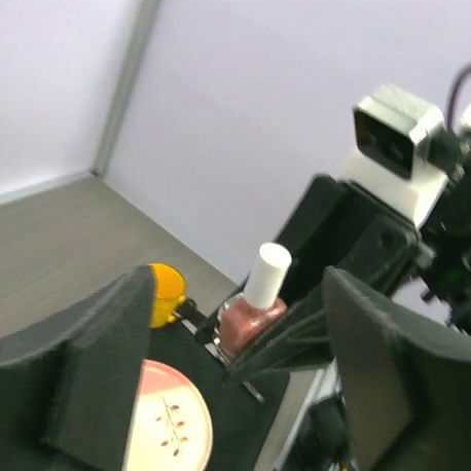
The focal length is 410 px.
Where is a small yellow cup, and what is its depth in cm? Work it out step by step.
Location: (170, 281)
Edge pixels: (167, 265), (168, 323)
Apparent size = √((168 − 167)² + (323 − 265)²) = 58 px
Actual size ≈ 10.4 cm
Distance = focal length × actual size / apparent size = 410 × 10.4 / 58 = 73.5 cm
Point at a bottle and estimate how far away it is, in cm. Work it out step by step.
Location: (254, 309)
Edge pixels: (239, 293), (278, 317)
Apparent size = √((278 − 239)² + (317 − 293)²) = 46 px
Actual size ≈ 2.4 cm
Distance = focal length × actual size / apparent size = 410 × 2.4 / 46 = 21.4 cm
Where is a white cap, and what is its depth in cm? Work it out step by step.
Location: (263, 285)
Edge pixels: (255, 306), (279, 245)
Apparent size = √((279 − 255)² + (306 − 245)²) = 66 px
Actual size ≈ 3.4 cm
Distance = focal length × actual size / apparent size = 410 × 3.4 / 66 = 21.1 cm
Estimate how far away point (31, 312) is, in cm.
65.2
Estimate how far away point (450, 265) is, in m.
0.319
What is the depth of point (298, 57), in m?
0.762
